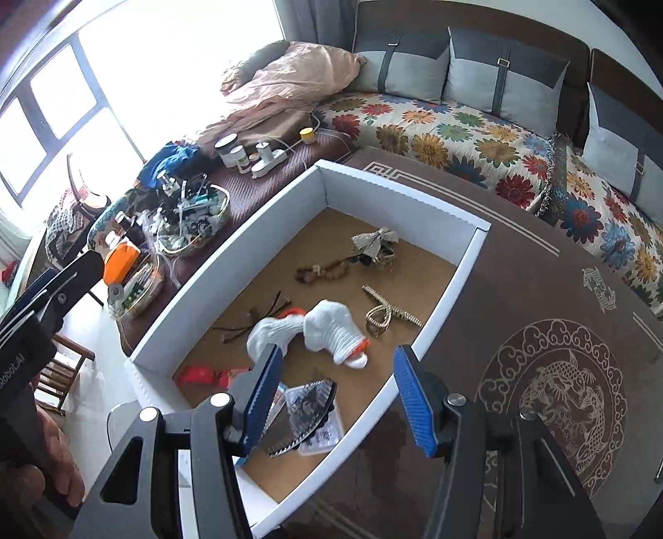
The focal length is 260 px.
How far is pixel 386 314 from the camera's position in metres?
0.336

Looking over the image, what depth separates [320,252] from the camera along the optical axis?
441 millimetres

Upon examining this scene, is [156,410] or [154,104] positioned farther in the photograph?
[154,104]

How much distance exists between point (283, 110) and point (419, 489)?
1.217 meters

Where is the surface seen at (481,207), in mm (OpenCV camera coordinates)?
(296, -156, 440)

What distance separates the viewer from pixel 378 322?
0.348 m

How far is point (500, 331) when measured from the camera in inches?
12.50

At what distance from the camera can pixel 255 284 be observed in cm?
43.1

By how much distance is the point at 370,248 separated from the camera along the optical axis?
0.367 meters

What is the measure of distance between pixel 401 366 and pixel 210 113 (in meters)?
1.250

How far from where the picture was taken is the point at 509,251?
380 mm

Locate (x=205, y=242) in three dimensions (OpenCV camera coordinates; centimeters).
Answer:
(-33.9, -11.0, 59.5)

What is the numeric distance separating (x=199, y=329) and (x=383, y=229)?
0.346 metres

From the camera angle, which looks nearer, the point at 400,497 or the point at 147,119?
the point at 400,497

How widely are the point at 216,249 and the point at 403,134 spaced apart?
0.722m

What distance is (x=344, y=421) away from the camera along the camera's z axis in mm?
296

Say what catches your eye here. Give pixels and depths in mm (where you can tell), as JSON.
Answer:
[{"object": "rhinestone hair clip", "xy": [388, 313], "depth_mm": 334}, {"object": "wooden bead bracelet", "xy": [321, 272]}, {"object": "silver bow clip", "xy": [373, 243], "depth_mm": 367}]

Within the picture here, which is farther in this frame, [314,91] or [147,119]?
[147,119]
